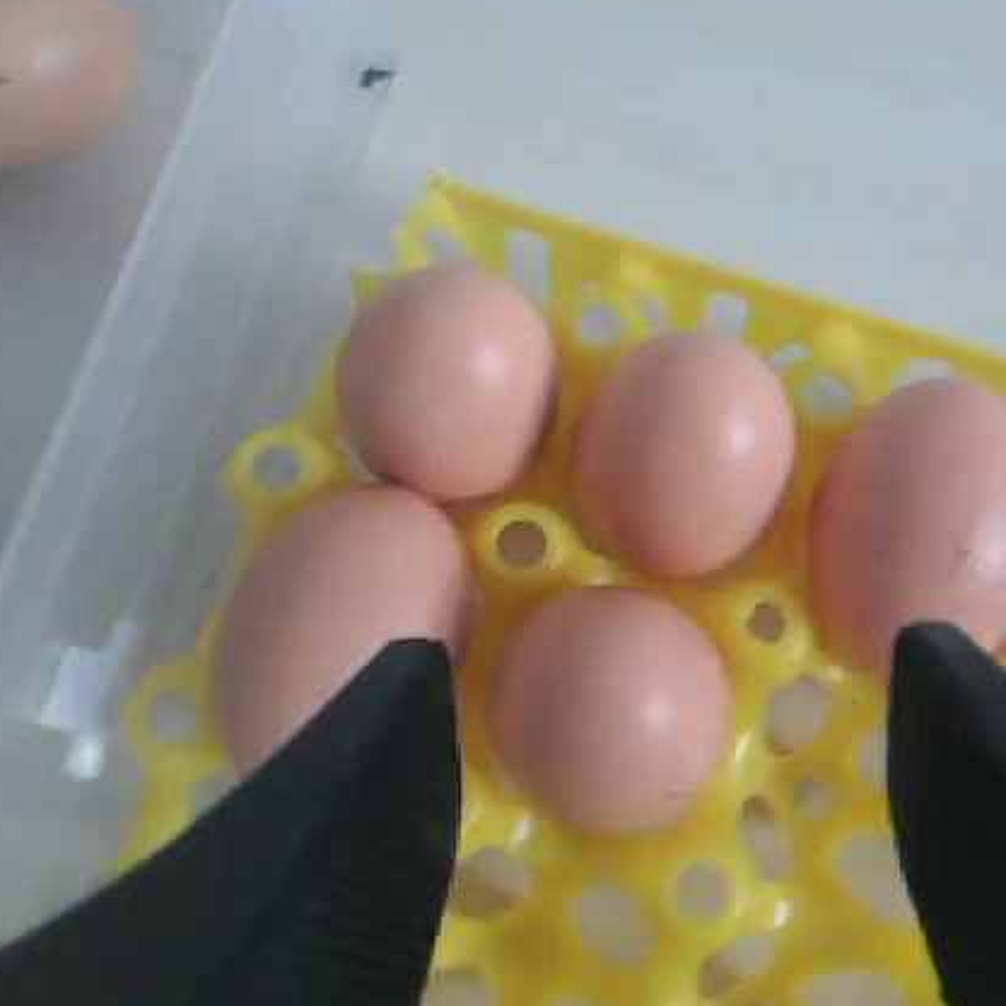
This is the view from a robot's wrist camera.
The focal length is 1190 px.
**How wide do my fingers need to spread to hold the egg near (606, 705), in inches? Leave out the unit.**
1.6

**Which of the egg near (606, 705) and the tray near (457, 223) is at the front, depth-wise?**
egg

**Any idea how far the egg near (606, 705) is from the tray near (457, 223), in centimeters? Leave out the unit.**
12.0

